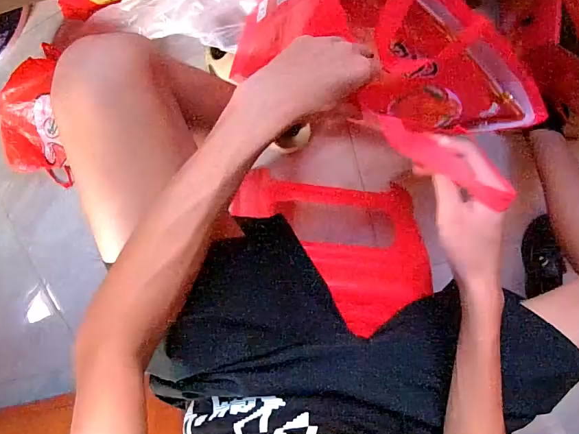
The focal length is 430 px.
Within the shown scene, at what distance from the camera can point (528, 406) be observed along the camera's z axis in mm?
460

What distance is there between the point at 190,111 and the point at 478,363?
37.8 centimetres

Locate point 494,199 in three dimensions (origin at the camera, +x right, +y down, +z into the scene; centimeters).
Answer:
(18.5, -2.1, 35.5)

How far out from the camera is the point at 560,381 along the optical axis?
0.44 meters

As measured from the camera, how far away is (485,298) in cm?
35.5

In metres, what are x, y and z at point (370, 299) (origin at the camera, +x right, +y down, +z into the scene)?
(0.112, 0.114, 0.572)

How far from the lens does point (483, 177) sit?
1.189 ft

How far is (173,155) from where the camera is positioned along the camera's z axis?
34.9 centimetres

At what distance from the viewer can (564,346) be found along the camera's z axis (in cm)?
45.6

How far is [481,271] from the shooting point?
357mm

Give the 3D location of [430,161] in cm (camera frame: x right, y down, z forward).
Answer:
(12.9, -5.5, 37.8)

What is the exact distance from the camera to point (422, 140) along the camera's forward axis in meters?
0.39

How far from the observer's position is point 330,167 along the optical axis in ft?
2.76
